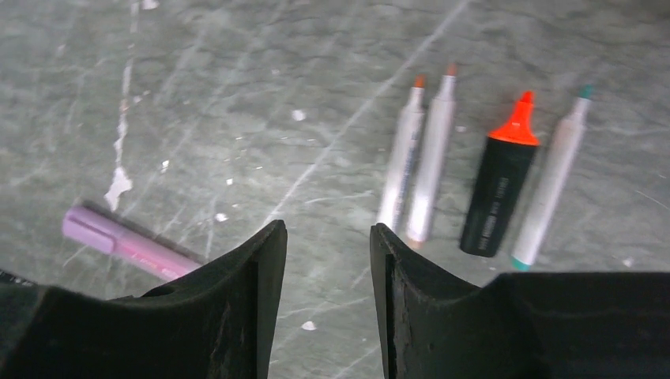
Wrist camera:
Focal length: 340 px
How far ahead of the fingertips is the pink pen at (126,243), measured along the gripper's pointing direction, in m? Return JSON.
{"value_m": 0.047}
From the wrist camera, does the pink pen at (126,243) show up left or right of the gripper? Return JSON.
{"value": "left"}
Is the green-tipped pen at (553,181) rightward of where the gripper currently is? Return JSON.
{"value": true}
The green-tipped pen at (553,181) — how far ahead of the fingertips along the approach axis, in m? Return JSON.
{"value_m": 0.045}
